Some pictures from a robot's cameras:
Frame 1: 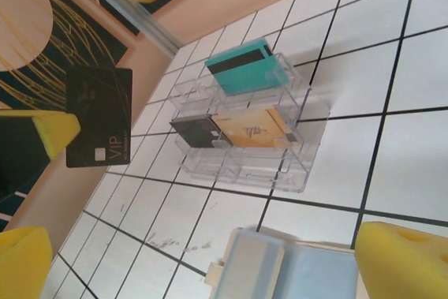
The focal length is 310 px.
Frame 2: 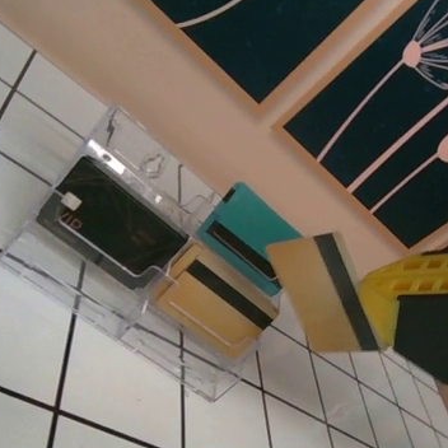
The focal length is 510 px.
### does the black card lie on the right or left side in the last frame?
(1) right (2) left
(2)

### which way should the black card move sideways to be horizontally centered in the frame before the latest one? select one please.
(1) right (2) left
(1)

